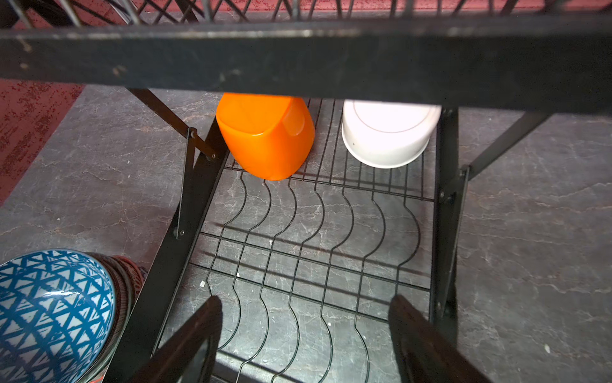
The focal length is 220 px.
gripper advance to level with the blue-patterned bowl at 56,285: 2.6 inches
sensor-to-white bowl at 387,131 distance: 8.7 inches
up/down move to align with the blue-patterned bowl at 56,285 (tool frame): down: 2.6 inches
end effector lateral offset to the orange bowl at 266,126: left: 1.5 inches
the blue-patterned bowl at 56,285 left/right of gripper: left
